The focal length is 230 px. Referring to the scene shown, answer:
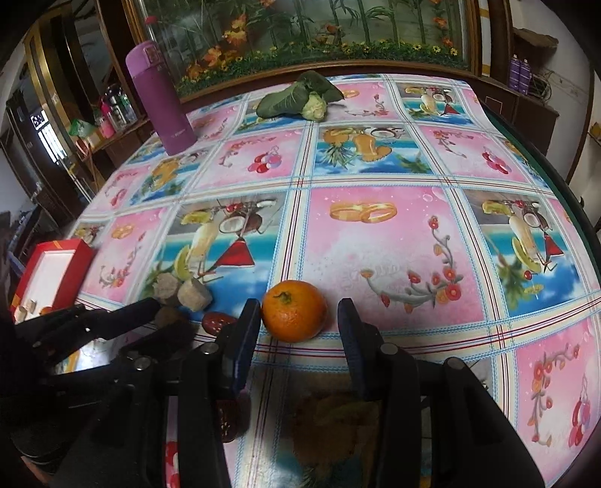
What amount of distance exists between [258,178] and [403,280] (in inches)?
6.88

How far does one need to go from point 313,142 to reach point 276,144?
0.049 m

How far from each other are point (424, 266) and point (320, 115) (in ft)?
0.861

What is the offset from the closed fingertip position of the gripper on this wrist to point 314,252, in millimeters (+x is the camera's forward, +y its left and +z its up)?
(34, -11, 33)

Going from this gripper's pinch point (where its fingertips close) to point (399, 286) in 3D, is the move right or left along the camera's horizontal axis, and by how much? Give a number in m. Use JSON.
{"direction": "right", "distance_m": 0.063}

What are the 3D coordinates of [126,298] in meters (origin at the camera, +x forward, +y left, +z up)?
(0.171, 0.162, -0.048)

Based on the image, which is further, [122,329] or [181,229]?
[181,229]

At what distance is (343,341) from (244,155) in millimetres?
260

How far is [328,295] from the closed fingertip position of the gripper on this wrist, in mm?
23

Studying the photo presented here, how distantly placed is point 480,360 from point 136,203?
0.415m

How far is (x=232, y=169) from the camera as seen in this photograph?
264 millimetres

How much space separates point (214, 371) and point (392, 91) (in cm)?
45.6

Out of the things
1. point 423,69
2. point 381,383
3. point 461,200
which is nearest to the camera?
point 381,383

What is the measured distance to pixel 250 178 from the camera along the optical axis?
240mm

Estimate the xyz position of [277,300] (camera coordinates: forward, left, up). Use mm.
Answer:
(114, 10, -26)

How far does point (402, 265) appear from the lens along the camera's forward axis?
0.143 meters

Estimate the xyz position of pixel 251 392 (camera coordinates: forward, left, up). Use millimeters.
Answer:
(111, 26, -82)

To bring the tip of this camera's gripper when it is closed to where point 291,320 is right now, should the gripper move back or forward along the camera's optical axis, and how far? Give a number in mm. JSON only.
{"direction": "back", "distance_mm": 20}

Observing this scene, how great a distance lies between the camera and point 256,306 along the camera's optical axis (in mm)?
112

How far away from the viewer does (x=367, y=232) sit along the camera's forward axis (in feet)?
0.543

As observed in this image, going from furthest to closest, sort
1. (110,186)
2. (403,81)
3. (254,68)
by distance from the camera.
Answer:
(254,68), (110,186), (403,81)

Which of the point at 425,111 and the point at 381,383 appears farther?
the point at 425,111

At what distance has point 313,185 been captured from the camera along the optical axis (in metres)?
0.210

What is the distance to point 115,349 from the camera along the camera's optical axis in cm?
13.8

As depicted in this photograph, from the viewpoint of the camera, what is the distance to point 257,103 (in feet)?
1.278

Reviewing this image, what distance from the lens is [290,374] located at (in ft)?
0.378

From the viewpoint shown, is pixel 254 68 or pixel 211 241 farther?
pixel 254 68
